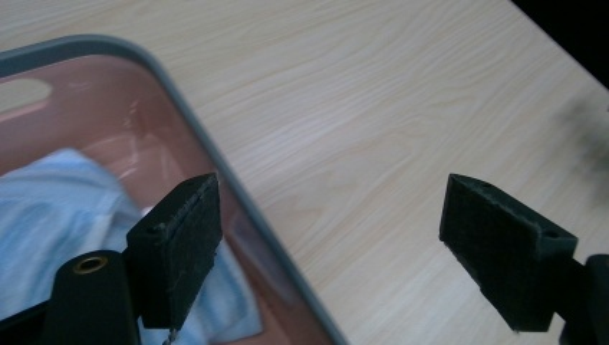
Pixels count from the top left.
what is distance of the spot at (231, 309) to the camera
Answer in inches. 7.7 in.
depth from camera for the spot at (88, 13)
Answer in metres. 0.283 m.
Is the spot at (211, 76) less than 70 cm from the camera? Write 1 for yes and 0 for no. 1
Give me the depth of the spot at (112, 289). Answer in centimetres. 5.6 cm.
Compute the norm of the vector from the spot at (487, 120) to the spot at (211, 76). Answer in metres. 0.300 m.
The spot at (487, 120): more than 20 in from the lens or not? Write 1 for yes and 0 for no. 0
